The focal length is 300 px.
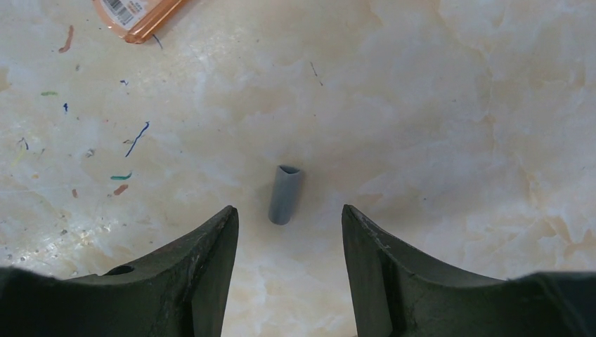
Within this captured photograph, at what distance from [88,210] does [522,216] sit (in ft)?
0.813

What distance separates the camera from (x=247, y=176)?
165 millimetres

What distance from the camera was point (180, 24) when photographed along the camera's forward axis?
14.1 centimetres

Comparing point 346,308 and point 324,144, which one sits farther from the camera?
point 346,308

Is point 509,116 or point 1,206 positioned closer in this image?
point 509,116

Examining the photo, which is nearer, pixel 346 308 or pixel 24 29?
pixel 24 29

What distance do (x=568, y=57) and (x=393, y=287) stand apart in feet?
0.483

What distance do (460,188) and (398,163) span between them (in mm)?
38

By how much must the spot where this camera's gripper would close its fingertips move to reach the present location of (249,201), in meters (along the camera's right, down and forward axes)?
(-0.023, -0.003, 0.021)

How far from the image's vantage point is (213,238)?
10.3 centimetres

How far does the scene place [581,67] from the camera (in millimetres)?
142

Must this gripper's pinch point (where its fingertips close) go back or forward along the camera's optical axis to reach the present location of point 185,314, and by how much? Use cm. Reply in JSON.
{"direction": "back", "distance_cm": 7.1}

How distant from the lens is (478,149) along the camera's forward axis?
15.6 cm

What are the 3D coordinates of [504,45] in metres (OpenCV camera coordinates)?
(0.096, -0.058, 0.140)

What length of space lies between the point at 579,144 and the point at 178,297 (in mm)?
196

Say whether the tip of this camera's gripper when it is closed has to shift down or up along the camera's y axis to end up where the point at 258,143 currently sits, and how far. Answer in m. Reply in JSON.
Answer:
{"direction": "up", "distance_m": 0.035}

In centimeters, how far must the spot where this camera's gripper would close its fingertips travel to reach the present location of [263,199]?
2.6

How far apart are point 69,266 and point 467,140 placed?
0.245 meters

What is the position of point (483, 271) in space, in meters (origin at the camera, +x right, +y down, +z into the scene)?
(0.111, 0.060, 0.180)

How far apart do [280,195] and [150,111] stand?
0.264 ft

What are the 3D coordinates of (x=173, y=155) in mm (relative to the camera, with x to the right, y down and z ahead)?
(-67, -8, 163)

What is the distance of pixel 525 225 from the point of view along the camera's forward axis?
0.556ft

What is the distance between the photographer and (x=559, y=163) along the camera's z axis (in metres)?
0.157

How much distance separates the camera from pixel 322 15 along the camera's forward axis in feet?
0.454

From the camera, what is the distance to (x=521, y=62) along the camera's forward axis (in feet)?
0.466
